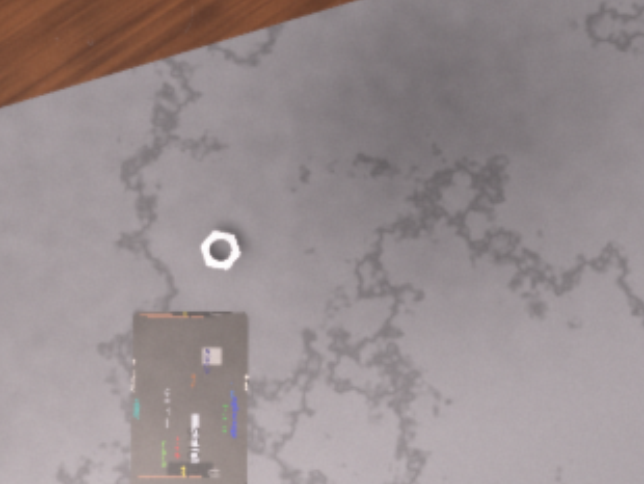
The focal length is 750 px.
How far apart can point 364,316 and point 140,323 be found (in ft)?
0.35

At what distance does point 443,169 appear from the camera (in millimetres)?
359

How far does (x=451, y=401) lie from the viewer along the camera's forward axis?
35.7 centimetres

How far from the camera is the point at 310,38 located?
1.166ft

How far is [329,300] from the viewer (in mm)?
354

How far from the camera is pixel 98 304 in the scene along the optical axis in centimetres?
34.6

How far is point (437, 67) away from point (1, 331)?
0.791 ft

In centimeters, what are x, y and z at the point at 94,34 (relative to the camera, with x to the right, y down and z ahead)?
(-10.9, -9.9, 34.9)

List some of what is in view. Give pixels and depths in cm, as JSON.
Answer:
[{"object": "card", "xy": [190, 406], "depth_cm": 34.8}, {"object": "nut", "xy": [208, 244], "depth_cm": 34.2}]

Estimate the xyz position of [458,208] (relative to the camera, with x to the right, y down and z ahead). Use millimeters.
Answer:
(64, -16, 359)

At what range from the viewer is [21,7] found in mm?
347

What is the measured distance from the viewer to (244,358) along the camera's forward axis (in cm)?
35.0

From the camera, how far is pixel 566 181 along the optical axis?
1.190 feet
